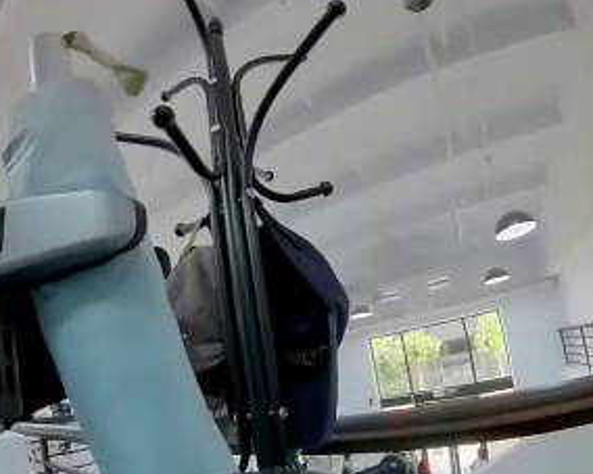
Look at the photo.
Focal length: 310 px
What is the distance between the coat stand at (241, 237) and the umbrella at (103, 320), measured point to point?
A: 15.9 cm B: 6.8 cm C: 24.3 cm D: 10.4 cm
C

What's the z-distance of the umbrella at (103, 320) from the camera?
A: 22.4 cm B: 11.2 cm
B

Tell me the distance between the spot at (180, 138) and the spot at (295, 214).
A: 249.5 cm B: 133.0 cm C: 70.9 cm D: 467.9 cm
D

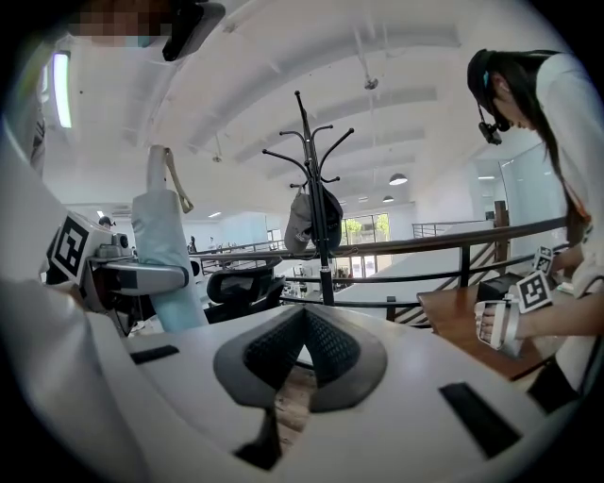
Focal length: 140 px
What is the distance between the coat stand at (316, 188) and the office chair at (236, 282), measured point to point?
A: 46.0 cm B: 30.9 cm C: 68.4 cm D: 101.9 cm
A

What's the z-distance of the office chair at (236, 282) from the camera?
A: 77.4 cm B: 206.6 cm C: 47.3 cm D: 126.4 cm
C

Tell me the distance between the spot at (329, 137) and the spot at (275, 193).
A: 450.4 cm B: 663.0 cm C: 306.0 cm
C

